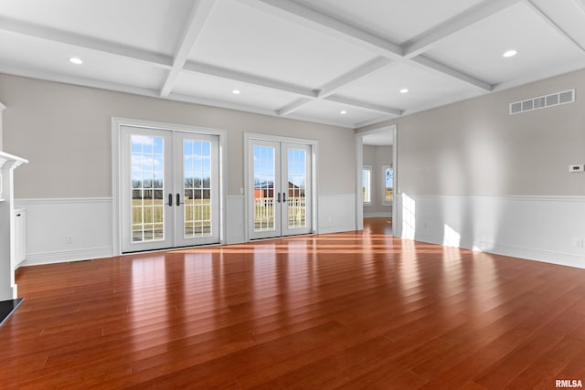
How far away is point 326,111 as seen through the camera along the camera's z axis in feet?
21.5

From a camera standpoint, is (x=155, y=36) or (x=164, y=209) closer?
(x=155, y=36)

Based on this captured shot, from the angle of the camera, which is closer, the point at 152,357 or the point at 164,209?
the point at 152,357

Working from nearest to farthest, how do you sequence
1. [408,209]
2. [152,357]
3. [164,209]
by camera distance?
[152,357] → [164,209] → [408,209]

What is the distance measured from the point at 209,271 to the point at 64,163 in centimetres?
296

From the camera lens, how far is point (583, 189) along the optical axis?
407 cm

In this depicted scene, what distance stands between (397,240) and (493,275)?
8.81ft

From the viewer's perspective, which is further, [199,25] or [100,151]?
[100,151]

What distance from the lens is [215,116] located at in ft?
19.2

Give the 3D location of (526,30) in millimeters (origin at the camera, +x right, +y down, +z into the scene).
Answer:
(2649, -1859, 3268)

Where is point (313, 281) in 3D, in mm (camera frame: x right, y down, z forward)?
(247, 1044, 3477)

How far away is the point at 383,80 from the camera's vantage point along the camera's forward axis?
474 cm

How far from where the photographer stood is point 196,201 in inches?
226

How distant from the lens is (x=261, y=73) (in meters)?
4.50

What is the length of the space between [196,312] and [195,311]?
0.03 m

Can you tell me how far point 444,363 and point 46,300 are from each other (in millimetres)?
3633

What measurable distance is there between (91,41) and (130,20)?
76cm

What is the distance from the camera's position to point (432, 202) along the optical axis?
6.12m

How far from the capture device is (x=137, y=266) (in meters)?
4.27

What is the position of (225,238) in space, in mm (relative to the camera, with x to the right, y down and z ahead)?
(-1378, 900, 5934)

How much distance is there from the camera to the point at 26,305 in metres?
2.80

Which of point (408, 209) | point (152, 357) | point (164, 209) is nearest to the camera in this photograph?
point (152, 357)

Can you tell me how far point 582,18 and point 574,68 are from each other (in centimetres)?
139
